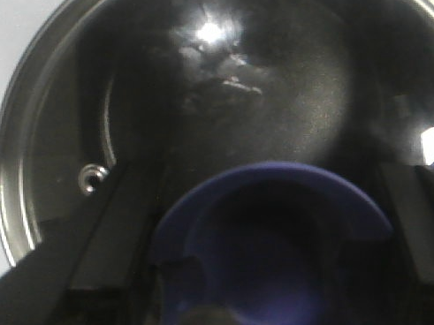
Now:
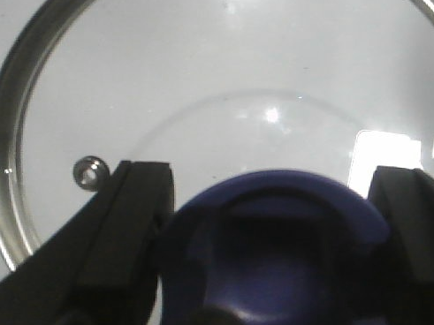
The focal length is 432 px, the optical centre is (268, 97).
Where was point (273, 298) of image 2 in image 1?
moved
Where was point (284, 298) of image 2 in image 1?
moved
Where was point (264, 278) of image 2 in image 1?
moved
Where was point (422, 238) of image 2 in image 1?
on the gripper
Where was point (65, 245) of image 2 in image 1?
on the gripper
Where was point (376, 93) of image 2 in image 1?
out of view
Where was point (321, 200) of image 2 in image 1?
on the gripper
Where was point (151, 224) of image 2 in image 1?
on the gripper
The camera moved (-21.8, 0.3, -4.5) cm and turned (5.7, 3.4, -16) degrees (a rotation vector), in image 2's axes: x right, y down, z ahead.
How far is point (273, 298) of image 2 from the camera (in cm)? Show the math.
Same point in image 1: it moved, so can't triangulate
Estimated depth ~ 9.6 cm
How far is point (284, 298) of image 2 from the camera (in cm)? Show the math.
Same point in image 1: it moved, so can't triangulate
Estimated depth ~ 9.6 cm
